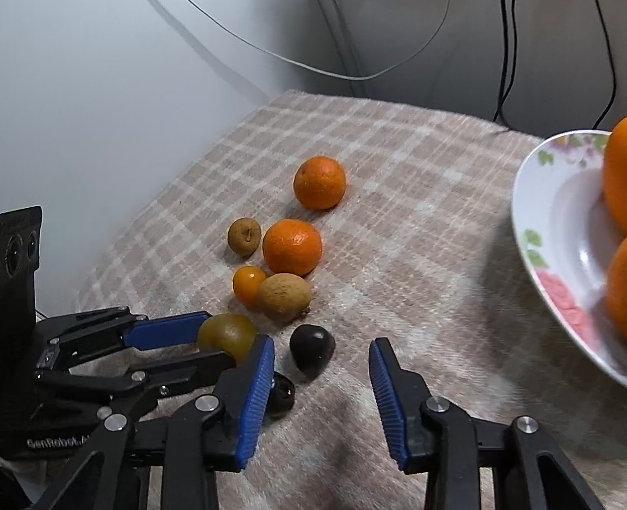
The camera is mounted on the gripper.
### Please tell me the depth of pixel (x=328, y=391) as seen from the camera. Tell me briefly.
About 14.2 cm.

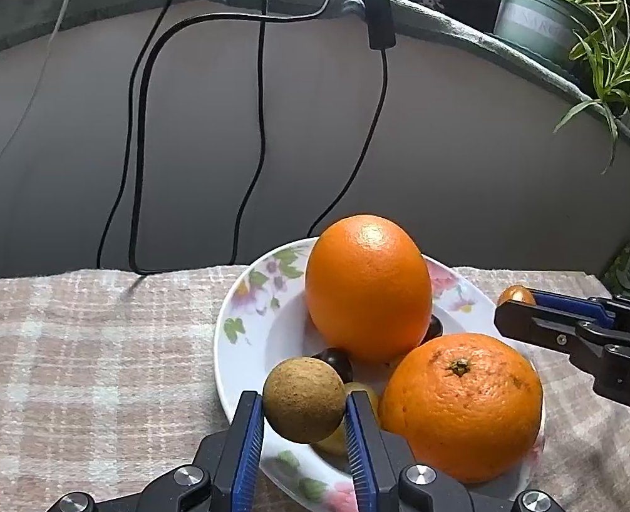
### Please tell me the depth of pixel (x=6, y=359) as seen from the camera. Tell me briefly.
About 14.5 cm.

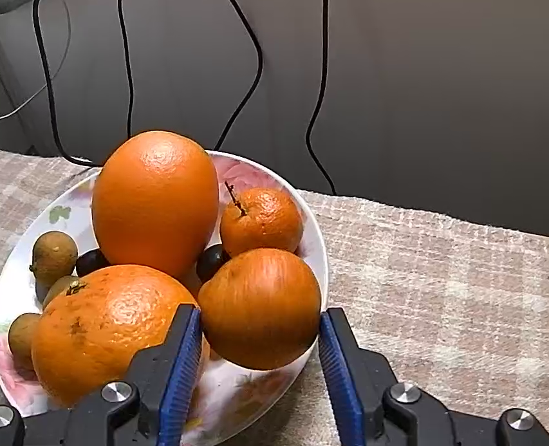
### Please tell me the depth of pixel (x=502, y=223) as seen from the camera. Tell me briefly.
About 36.2 cm.

